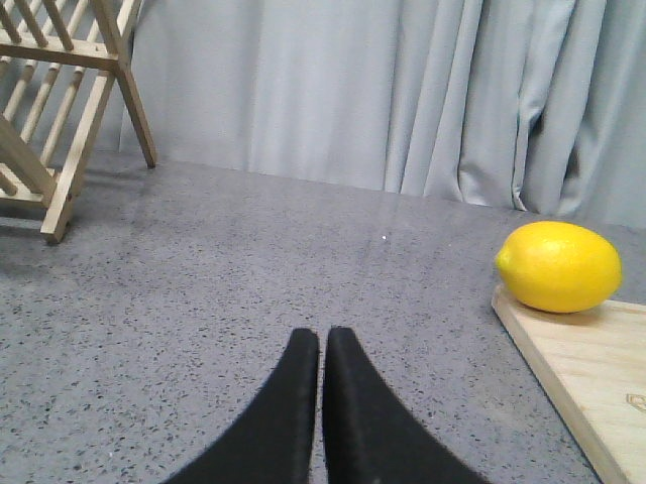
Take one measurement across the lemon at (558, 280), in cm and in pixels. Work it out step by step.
Real span ≈ 6.4 cm
Edge pixels: (558, 222), (558, 313)
Apparent span = 313 - 222 = 91 px
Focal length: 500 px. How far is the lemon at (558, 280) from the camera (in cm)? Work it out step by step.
Depth = focal length × real span / apparent span = 500 × 6.4 / 91 = 35.2 cm
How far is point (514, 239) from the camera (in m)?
0.356
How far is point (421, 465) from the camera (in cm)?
6.6
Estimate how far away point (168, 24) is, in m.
0.636
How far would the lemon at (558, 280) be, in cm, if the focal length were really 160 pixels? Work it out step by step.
Depth = focal length × real span / apparent span = 160 × 6.4 / 91 = 11.3 cm
